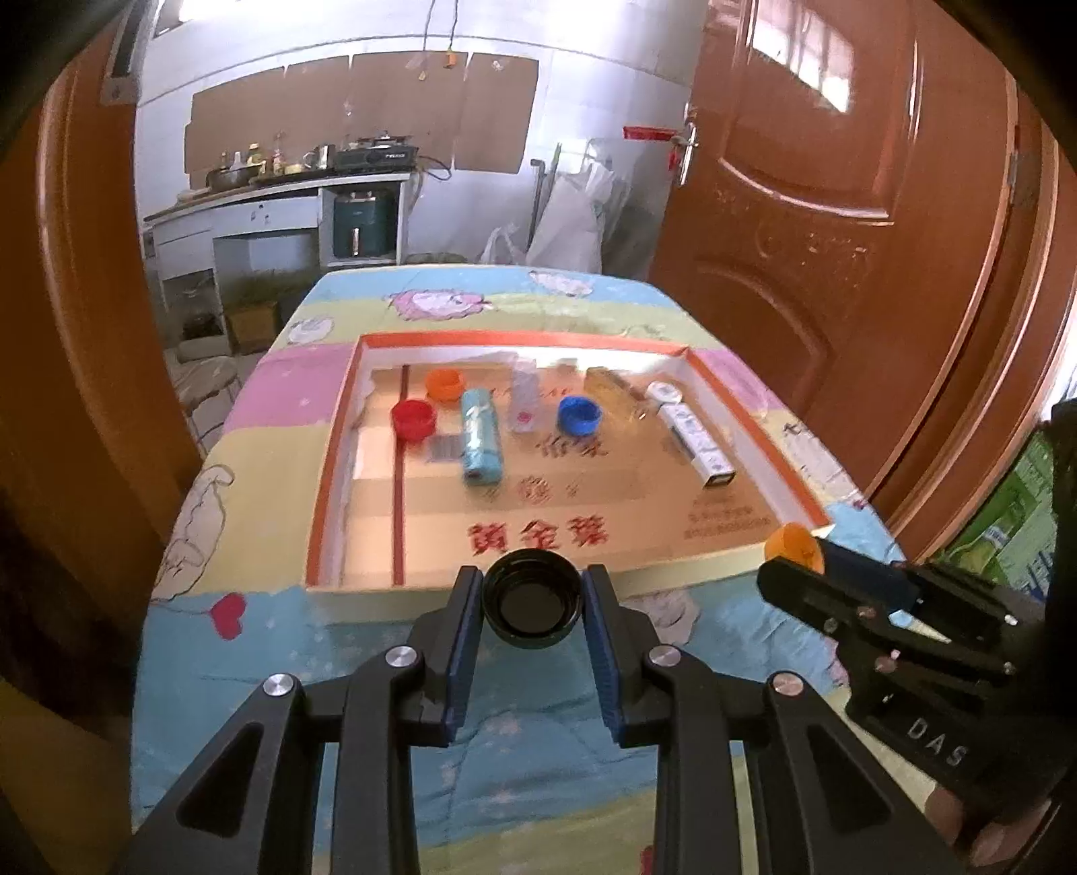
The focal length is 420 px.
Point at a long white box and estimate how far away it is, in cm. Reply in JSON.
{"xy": [693, 438], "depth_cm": 28.8}
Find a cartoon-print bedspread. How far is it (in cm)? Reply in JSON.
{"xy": [283, 646], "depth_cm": 15.0}
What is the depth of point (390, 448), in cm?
24.9
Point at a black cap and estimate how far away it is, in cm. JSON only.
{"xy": [531, 598], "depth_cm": 12.1}
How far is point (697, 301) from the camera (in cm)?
88.0
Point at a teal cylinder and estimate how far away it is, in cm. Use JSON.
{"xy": [480, 438], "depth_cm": 24.7}
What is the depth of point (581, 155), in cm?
164.4
